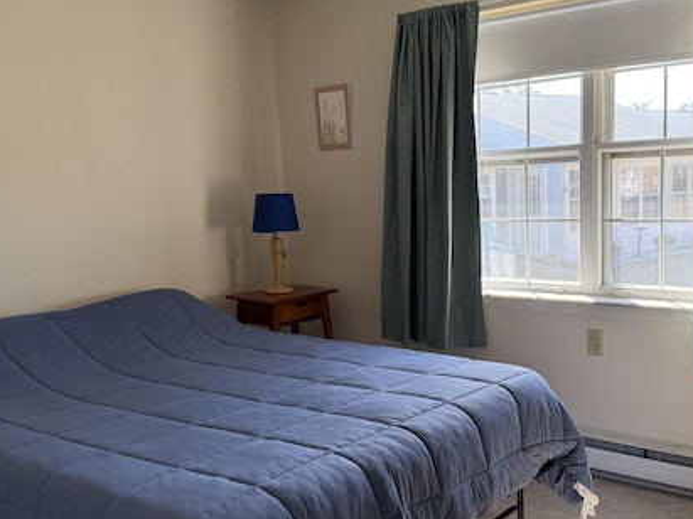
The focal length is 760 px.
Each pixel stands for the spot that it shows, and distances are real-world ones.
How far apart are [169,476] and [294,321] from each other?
6.84ft

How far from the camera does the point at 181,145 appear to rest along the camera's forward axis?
3.87 meters

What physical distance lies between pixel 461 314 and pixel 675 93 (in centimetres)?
134

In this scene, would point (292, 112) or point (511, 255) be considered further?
point (292, 112)

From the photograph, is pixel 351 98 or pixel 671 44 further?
pixel 351 98

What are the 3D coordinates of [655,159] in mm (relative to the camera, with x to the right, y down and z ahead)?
(1278, -417, 3059)

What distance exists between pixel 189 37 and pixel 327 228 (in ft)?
3.87

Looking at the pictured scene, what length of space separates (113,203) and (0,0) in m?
0.93

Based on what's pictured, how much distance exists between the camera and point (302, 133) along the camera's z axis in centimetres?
421

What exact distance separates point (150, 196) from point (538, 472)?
2257 mm

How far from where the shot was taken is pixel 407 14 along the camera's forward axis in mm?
3621

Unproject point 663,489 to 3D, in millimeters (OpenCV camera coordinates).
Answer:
(1289, 938, 2965)

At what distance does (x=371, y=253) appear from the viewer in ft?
13.0

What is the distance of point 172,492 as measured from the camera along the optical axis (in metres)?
1.72

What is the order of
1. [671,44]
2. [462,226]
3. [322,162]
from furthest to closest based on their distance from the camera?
[322,162] → [462,226] → [671,44]

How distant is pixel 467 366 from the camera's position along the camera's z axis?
269 centimetres

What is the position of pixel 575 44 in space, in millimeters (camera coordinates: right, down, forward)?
(973, -912, 3174)

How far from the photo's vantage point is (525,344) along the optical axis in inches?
135

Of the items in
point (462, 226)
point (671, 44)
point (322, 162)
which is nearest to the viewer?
point (671, 44)

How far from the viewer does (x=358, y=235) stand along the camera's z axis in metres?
4.02

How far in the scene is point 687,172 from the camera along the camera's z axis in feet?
9.76

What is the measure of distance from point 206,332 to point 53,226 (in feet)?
2.59

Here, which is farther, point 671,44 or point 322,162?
point 322,162
